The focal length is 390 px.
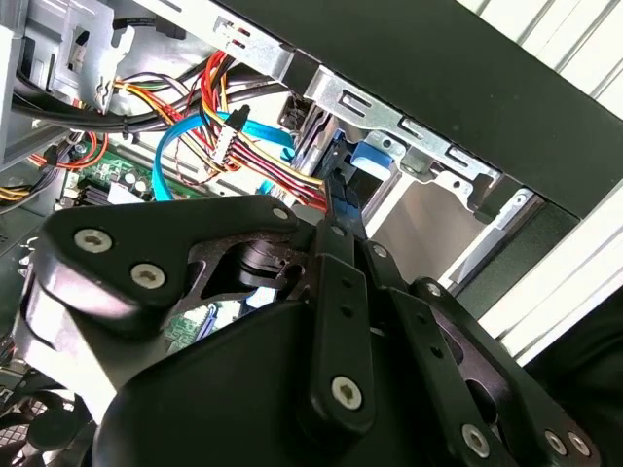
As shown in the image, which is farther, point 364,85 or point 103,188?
point 103,188

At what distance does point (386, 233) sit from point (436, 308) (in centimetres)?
19.8

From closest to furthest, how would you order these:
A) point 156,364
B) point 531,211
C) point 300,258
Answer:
point 156,364 < point 300,258 < point 531,211

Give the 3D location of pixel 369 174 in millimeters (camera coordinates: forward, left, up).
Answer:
(166, -25, 25)

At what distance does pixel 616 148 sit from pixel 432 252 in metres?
0.112

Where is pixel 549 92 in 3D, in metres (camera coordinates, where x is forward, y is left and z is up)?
(0.130, -0.081, 0.047)

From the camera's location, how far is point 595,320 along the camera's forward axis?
0.540 meters

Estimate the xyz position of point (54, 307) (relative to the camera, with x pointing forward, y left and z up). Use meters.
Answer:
(0.068, 0.045, -0.014)

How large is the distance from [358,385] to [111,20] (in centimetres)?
24.4

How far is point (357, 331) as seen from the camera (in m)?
0.080

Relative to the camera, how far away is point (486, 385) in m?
0.100

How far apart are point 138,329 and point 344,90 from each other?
0.102m

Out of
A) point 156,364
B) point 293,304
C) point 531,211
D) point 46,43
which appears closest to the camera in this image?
point 156,364

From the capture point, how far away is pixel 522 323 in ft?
1.373

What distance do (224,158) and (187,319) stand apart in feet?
0.915

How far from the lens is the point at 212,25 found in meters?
0.123

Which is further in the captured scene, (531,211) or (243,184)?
(243,184)

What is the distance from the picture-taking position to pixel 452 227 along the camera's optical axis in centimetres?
22.2

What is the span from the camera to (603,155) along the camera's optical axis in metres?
0.140

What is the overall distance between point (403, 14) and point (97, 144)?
0.861ft

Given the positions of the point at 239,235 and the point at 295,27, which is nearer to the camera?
the point at 239,235

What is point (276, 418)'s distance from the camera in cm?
6.3

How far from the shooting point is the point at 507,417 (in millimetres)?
90
